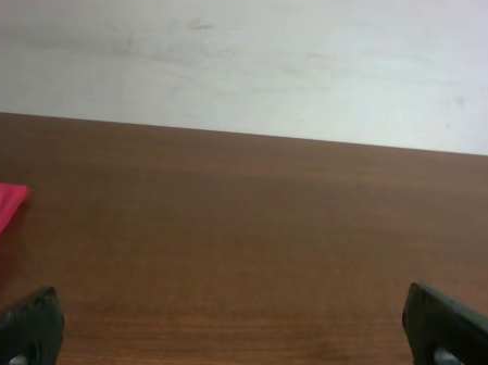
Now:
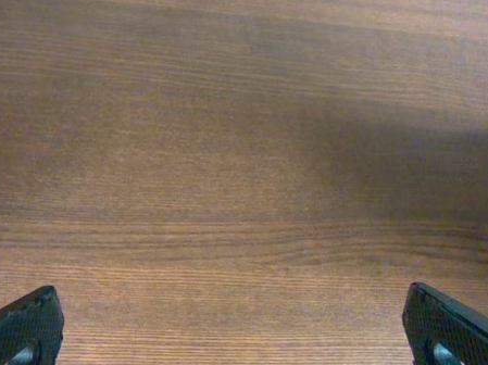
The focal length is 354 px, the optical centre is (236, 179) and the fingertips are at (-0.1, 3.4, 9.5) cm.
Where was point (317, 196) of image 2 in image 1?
[332, 298]
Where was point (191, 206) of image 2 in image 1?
[208, 304]
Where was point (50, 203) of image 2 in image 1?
[71, 298]
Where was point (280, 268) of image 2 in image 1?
[306, 363]
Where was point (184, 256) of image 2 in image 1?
[200, 349]
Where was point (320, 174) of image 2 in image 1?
[330, 280]
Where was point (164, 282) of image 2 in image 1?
out of view
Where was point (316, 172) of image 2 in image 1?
[327, 279]
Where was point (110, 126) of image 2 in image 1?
[136, 242]
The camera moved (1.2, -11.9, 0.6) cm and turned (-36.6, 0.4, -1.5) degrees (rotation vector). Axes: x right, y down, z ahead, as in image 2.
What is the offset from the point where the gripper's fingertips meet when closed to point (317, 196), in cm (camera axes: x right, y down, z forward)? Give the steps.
Same point in image 1: (332, 298)
Lens distortion: small
Without the rotation = (332, 298) rotated by (36.6, -0.4, 1.5) degrees = (329, 66)
Disparity in y = 66 - 196 = -130 px
Pixels from centre = 66 - 179 = -113 px
Depth = (focal length × move down - pixels from centre × move ahead) / disparity = (354 × (-11.9) - (-113) × 0.6) / (-130) = (-4212.6 - (-67.8)) / (-130) = -4144.8 / (-130) = 31.9 cm
Right of the camera = (x - centre x) × depth / focal length = (317 - 236) × 31.9 / 354 = 7.3 cm
Down from the camera = (y - centre y) × depth / focal length = (196 - 179) × 31.9 / 354 = 1.5 cm
Offset = (right, down, depth) - fingertips = (7.3, 1.5, 31.9) - (-0.1, 3.4, 9.5) = (7.4, -1.9, 22.4) cm
Would closing now pinch that exact spot? no
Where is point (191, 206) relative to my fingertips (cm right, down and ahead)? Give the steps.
Same point in image 1: (208, 304)
Lens distortion: small
Without the rotation = (208, 304) rotated by (36.6, -0.4, 1.5) degrees = (206, 69)
Disparity in y = 69 - 206 = -137 px
Pixels from centre = 69 - 179 = -110 px
Depth = (focal length × move down - pixels from centre × move ahead) / disparity = (354 × (-11.9) - (-110) × 0.6) / (-137) = (-4212.6 - (-66)) / (-137) = -4146.6 / (-137) = 30.3 cm
Right of the camera = (x - centre x) × depth / focal length = (191 - 236) × 30.3 / 354 = -3.9 cm
Down from the camera = (y - centre y) × depth / focal length = (206 - 179) × 30.3 / 354 = 2.3 cm
Offset = (right, down, depth) - fingertips = (-3.9, 2.3, 30.3) - (-0.1, 3.4, 9.5) = (-3.8, -1.1, 20.8) cm
Would closing now pinch that exact spot? no
